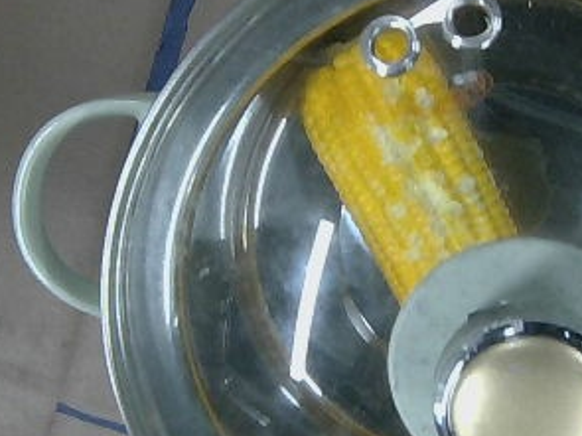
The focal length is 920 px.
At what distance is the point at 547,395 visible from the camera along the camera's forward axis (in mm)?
203

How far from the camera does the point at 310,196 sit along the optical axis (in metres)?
0.338

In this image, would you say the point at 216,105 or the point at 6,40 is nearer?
the point at 216,105

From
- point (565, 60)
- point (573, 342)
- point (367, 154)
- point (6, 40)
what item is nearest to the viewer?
point (573, 342)

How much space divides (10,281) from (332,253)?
0.543 ft

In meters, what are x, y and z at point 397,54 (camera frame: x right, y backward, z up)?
(0.033, -0.283, 0.051)

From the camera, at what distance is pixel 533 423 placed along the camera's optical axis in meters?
0.205

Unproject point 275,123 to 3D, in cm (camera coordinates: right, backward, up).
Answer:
(-0.5, -31.2, 3.2)

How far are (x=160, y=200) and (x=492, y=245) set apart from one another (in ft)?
0.330

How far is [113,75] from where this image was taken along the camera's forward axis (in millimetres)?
404

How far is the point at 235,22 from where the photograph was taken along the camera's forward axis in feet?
0.827

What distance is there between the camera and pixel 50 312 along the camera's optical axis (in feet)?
1.423

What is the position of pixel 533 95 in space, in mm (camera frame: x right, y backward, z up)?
(92, -342, 47)

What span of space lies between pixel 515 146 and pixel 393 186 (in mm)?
82

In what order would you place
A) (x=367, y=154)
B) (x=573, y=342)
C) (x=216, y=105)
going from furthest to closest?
(x=367, y=154)
(x=216, y=105)
(x=573, y=342)

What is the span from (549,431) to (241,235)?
0.150 meters

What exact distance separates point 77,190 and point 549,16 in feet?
0.714

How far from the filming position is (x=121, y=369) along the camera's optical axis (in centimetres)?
27.7

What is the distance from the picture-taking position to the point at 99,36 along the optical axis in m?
0.401

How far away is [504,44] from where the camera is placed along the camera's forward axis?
0.334 m

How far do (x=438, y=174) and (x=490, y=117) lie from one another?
71mm

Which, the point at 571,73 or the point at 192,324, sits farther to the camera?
the point at 571,73

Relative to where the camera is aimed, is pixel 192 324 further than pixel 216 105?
Yes
